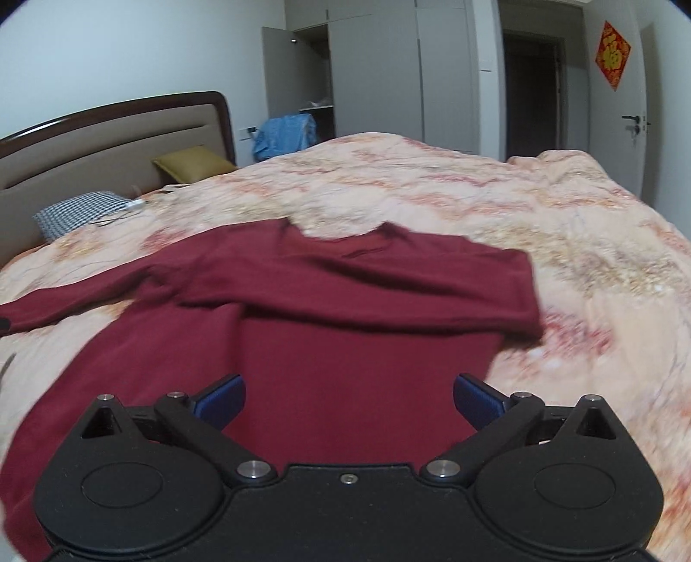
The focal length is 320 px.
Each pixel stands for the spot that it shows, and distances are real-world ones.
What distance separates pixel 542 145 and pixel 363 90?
2.422m

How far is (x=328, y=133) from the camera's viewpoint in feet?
9.441

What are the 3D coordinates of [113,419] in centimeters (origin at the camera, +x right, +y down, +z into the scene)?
(-6.6, 3.4, 6.8)

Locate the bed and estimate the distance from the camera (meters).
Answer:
(540, 208), 0.548 meters

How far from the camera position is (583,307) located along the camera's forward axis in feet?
0.897

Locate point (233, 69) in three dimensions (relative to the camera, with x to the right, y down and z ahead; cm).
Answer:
(-94.1, -184.5, 201.7)

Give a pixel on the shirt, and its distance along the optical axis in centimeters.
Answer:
(337, 368), 22.4 centimeters

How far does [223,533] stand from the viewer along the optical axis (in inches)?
1.50

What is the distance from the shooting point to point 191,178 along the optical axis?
4.781ft

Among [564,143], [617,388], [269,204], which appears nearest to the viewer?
[617,388]

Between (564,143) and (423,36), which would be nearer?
(423,36)

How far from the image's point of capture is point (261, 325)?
10.93 inches

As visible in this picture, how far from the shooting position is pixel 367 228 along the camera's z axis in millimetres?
506

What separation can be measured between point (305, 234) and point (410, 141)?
4.051 ft

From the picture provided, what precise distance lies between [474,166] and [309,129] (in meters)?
1.866

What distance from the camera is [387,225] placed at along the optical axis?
0.445 metres

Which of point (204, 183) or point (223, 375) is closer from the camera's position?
point (223, 375)

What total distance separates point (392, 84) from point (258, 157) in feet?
4.335

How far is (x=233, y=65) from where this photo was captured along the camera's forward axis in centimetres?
200.0
